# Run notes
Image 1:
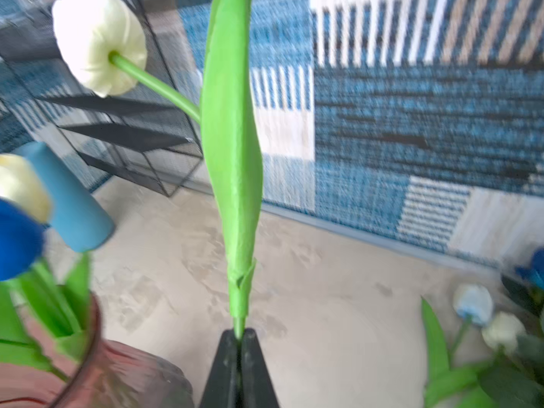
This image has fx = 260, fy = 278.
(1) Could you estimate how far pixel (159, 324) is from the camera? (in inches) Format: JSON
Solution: {"result_in": 15.4}
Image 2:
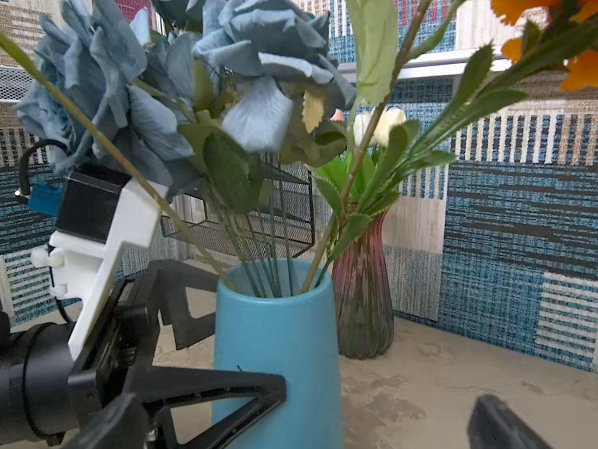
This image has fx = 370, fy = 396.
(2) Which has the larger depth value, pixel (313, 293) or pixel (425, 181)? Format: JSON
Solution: {"result": "pixel (425, 181)"}
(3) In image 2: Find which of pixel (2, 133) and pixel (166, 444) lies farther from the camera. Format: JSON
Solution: {"result": "pixel (2, 133)"}
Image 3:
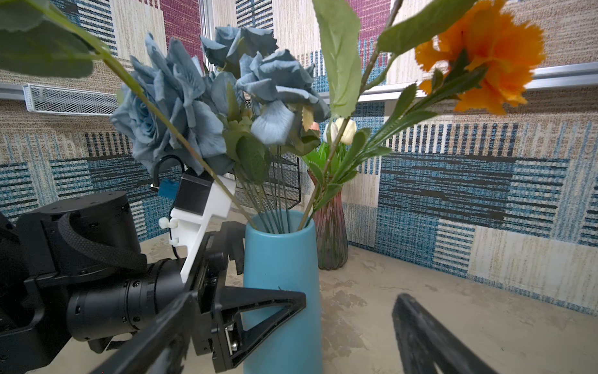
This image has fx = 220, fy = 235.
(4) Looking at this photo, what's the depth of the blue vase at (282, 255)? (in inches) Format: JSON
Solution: {"result_in": 7.8}
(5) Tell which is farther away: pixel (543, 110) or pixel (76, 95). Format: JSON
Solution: {"result": "pixel (76, 95)"}
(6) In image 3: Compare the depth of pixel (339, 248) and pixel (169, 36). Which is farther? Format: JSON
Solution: {"result": "pixel (169, 36)"}
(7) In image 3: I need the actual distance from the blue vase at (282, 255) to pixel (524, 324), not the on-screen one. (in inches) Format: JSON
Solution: {"result_in": 18.0}
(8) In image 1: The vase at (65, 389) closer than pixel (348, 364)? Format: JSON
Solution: {"result": true}
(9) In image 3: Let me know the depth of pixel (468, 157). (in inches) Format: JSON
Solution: {"result_in": 18.7}
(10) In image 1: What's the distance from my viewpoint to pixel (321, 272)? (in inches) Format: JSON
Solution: {"result_in": 16.7}
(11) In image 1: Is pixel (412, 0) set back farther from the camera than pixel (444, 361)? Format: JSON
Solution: {"result": false}
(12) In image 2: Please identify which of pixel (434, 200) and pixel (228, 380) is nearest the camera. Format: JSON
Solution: {"result": "pixel (228, 380)"}
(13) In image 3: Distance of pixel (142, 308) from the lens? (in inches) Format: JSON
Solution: {"result_in": 7.2}
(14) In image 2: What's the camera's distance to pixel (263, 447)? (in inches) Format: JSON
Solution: {"result_in": 8.4}
